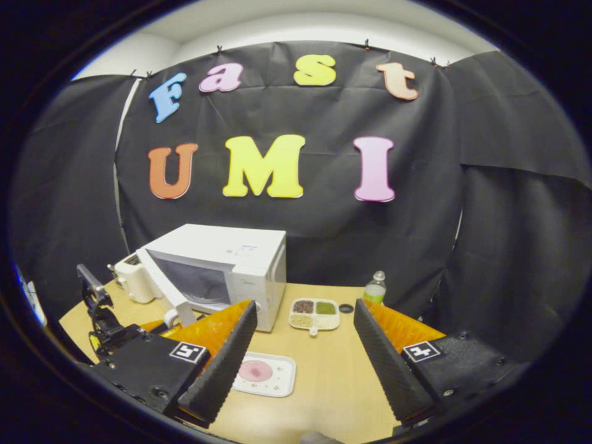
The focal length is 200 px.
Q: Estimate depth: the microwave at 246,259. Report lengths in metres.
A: Approximately 0.491m.
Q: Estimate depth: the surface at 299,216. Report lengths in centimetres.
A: Approximately 86.9cm.
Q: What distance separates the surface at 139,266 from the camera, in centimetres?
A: Approximately 51.4cm.
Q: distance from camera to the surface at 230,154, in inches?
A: Approximately 31.9in.
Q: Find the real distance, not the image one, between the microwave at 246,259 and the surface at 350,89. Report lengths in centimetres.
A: Approximately 92.3cm.
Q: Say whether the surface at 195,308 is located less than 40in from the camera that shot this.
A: Yep.
